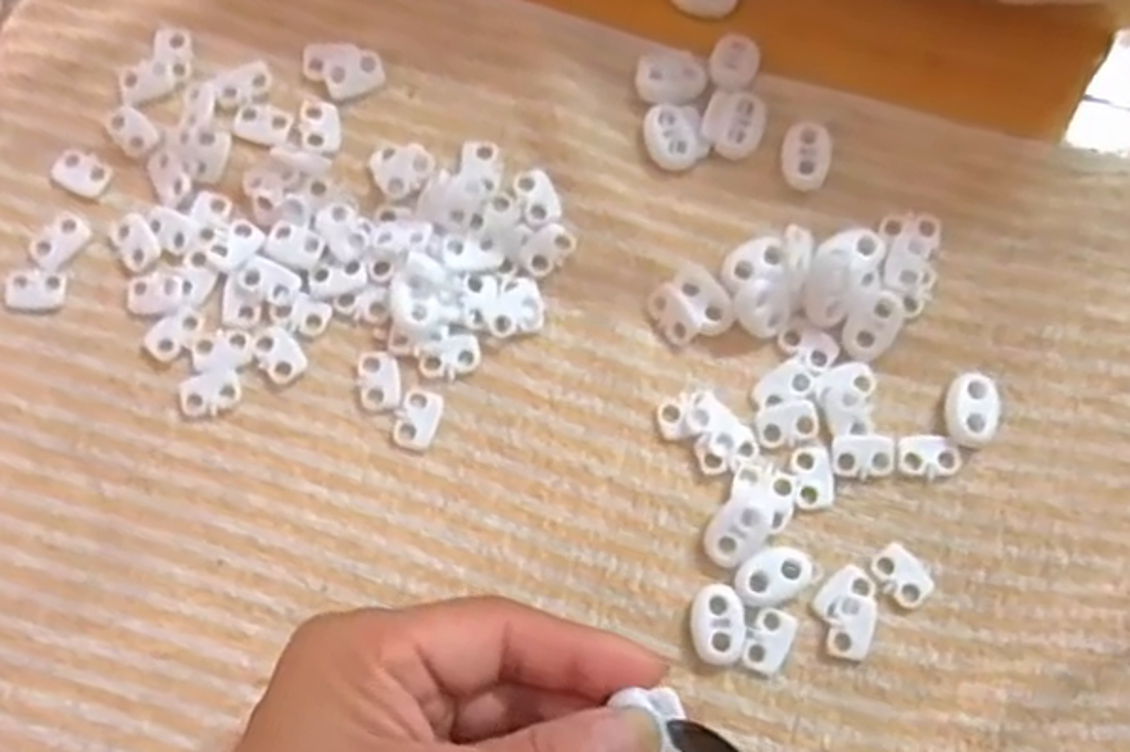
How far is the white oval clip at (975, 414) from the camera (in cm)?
33.4
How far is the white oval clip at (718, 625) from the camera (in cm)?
32.1
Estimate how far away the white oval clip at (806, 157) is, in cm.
35.2
